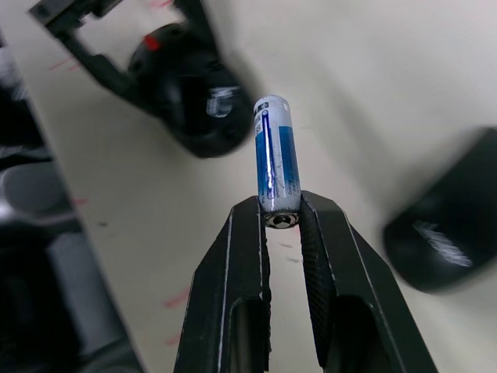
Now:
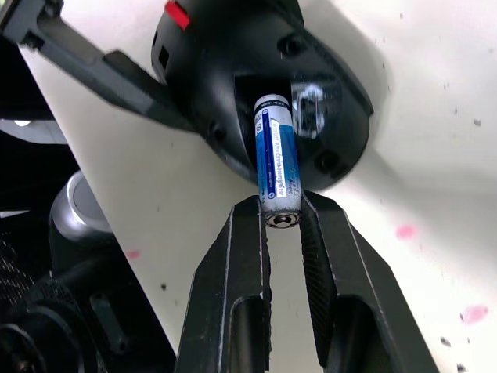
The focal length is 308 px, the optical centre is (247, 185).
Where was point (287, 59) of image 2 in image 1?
[210, 73]
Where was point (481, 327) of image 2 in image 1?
hidden
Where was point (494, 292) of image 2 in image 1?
hidden
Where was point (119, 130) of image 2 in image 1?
[87, 111]
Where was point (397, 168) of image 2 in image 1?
hidden
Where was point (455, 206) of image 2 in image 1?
hidden
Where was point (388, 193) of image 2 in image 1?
hidden
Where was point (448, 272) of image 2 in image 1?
hidden
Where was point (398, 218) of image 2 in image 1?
hidden
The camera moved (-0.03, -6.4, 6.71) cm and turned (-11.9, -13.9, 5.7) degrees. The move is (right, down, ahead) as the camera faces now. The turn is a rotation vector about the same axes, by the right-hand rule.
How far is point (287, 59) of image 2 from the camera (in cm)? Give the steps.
In image 1: (210, 73)
Lens distortion: small
Without the rotation = (210, 73) rotated by (11.9, 13.9, -5.7) degrees = (270, -5)
Disparity in y = -5 - 59 = -64 px
Pixels from centre = -5 - 185 = -190 px
Depth = (focal length * move down - pixels from centre * move ahead) / disparity = (308 * (-6.4) - (-190) * 6.71) / (-64) = (-1971.2 - (-1274.9)) / (-64) = -696.3 / (-64) = 10.9 cm
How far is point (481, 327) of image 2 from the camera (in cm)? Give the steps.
In image 1: hidden, so can't triangulate
Estimated depth ~ 11.1 cm
